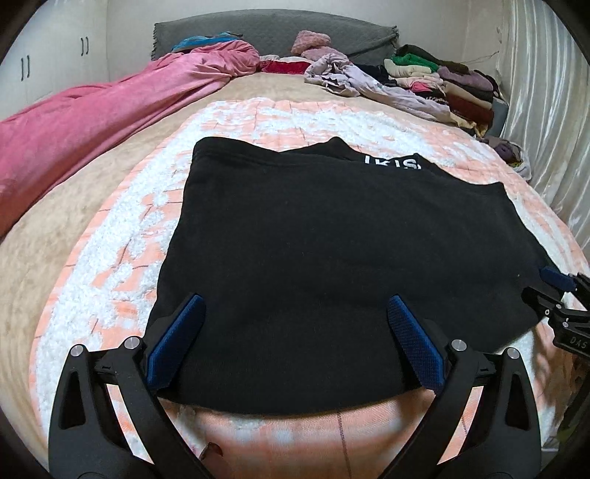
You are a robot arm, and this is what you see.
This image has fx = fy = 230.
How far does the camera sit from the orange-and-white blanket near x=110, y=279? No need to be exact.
13 centimeters
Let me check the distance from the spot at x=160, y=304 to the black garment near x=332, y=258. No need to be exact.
10 centimeters
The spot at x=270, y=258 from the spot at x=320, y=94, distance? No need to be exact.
75 centimeters
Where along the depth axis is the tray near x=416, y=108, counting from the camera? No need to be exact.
I'd need a view that shows the tray, and this one doesn't.
